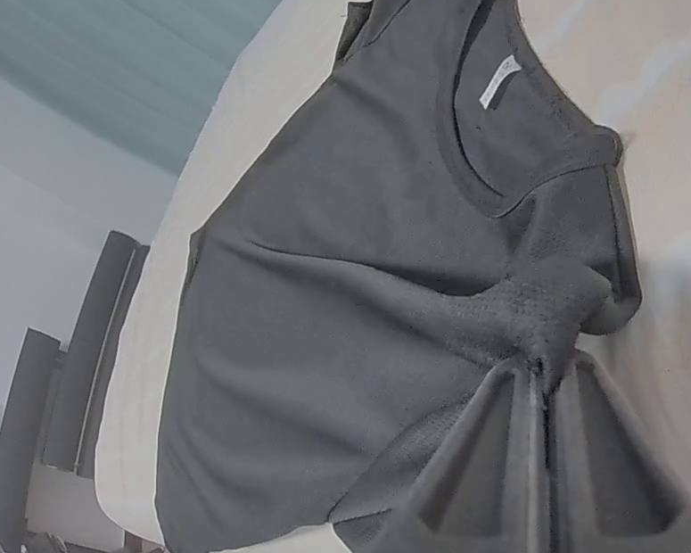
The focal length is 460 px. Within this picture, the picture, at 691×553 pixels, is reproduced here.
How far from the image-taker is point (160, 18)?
1926mm

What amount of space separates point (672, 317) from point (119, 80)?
2.660 metres

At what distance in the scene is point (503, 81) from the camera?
0.214 metres

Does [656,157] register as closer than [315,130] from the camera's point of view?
Yes

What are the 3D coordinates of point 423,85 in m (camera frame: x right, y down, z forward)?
(0.046, -0.120, 0.280)

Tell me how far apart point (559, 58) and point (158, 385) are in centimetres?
69.7

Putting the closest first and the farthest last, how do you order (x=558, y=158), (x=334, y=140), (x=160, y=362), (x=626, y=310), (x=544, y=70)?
(x=626, y=310)
(x=558, y=158)
(x=544, y=70)
(x=334, y=140)
(x=160, y=362)

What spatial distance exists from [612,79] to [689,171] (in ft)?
0.206

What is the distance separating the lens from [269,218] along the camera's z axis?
1.424ft

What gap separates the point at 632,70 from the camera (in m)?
0.147

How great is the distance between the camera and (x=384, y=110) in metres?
0.306

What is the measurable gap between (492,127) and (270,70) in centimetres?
79.9

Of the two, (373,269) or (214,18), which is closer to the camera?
(373,269)

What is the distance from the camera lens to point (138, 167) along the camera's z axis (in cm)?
275.0

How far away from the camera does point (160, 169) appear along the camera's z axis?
9.320ft

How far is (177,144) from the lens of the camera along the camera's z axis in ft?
8.653

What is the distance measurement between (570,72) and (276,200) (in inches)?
11.94

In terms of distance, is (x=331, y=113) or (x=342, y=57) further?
(x=342, y=57)

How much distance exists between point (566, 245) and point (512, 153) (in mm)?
64

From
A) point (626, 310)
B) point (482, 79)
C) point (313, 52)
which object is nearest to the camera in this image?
point (626, 310)

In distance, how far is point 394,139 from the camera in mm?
279

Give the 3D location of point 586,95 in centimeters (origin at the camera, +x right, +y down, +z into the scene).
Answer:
(10.0, -7.4, 16.7)

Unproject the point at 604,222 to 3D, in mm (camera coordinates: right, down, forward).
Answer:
(79, -13, 130)
